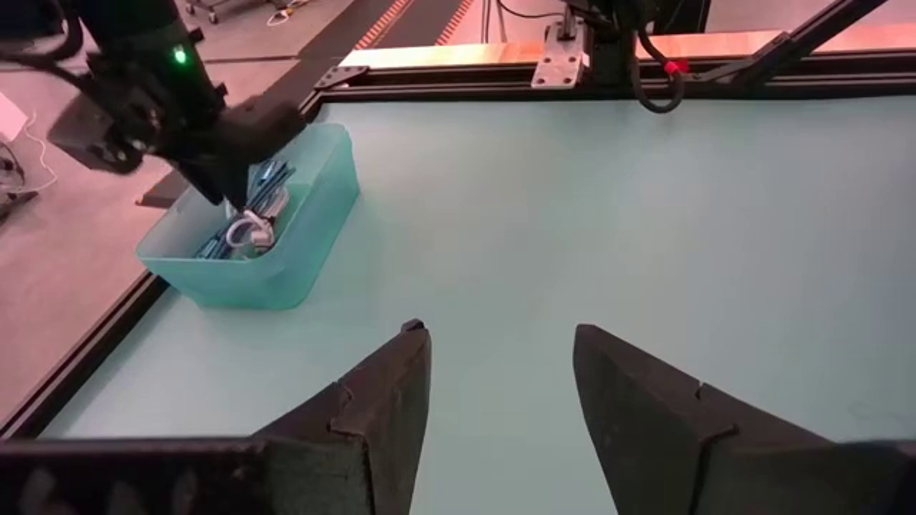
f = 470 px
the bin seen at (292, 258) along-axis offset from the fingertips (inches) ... 9.6
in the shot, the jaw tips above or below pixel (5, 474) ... above
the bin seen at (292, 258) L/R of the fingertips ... left
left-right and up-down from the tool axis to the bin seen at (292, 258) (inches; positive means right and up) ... [-5.7, -2.6]
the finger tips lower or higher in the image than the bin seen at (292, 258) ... lower
